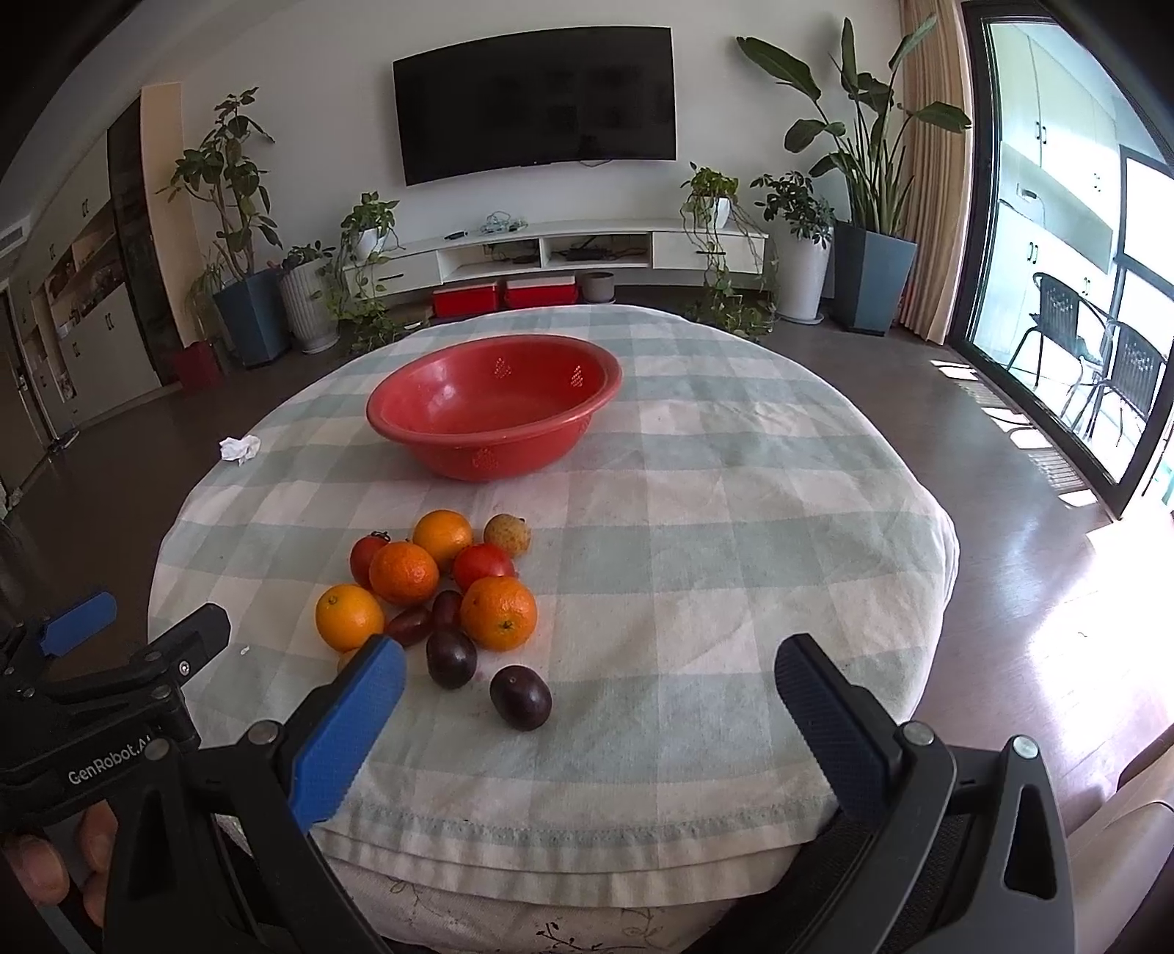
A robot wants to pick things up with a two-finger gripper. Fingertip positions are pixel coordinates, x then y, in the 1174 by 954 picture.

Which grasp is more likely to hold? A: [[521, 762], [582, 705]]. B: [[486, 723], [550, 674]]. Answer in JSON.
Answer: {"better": "B", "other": "slips"}

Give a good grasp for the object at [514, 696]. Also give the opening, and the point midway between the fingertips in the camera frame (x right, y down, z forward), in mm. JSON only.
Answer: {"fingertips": [[477, 722], [572, 685]], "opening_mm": 48, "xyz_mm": [-29, 89, 192]}

